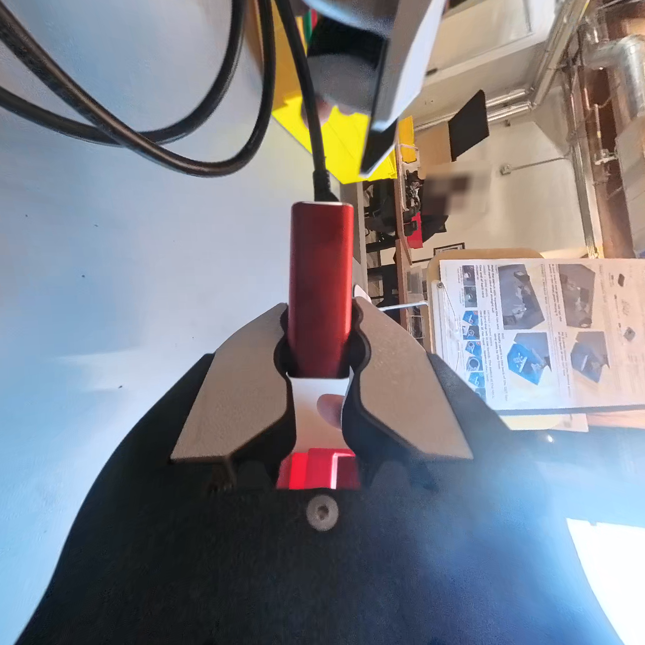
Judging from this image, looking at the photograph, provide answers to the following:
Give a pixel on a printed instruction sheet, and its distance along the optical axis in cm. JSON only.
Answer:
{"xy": [544, 331], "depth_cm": 50.7}

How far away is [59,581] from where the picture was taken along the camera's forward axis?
4.5 centimetres

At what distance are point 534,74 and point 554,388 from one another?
565.7cm

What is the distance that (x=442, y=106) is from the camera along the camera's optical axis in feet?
14.780

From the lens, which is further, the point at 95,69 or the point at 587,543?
the point at 587,543

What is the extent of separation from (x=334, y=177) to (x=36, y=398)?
499mm

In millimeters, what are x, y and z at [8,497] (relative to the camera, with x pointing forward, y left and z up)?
(97, 113, -63)

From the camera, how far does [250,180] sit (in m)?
0.249

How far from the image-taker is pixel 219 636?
0.037m

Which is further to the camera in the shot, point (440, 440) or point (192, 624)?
point (440, 440)

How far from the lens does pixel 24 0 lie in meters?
0.111

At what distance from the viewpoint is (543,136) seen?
4066mm

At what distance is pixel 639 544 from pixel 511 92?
583.6cm

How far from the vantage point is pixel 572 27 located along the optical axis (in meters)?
2.989

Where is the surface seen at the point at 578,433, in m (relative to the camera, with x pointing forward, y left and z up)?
(2.365, -2.242, -0.971)

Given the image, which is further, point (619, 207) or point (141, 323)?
point (619, 207)

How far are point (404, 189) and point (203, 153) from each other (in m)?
2.275

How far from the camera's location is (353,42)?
13.0cm
